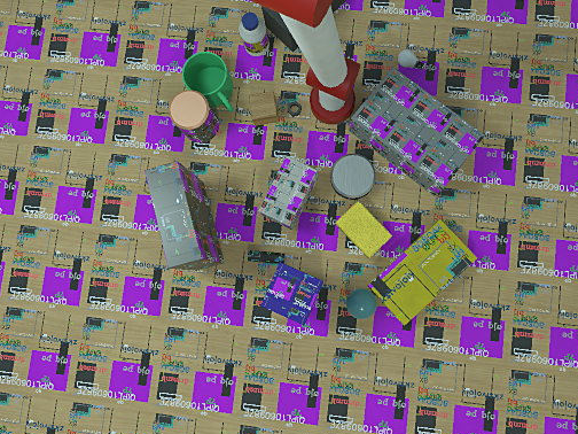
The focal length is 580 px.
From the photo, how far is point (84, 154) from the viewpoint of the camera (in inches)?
46.21

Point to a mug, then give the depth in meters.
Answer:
[208, 78], 1.170 meters

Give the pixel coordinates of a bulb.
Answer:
(409, 60)

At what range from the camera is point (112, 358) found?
112.4cm

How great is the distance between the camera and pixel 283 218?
3.453 feet

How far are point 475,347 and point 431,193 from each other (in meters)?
0.297

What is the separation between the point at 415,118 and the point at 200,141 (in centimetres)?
41.6

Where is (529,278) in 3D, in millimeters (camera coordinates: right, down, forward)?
(449, 115, 1089)

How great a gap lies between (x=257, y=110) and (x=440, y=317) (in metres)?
0.520

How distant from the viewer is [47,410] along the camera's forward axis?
1122 mm

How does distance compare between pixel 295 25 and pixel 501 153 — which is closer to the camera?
pixel 295 25

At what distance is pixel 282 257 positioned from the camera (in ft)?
3.620

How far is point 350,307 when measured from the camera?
106.0 cm

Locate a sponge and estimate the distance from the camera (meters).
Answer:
(364,230), 1.083 meters

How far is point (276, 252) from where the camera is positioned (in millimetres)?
1126

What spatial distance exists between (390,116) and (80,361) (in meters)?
0.746

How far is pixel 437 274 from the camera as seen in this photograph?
106.5 cm

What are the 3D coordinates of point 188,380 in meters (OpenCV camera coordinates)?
(-0.190, 0.310, 1.110)

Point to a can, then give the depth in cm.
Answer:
(352, 176), 109.7 cm
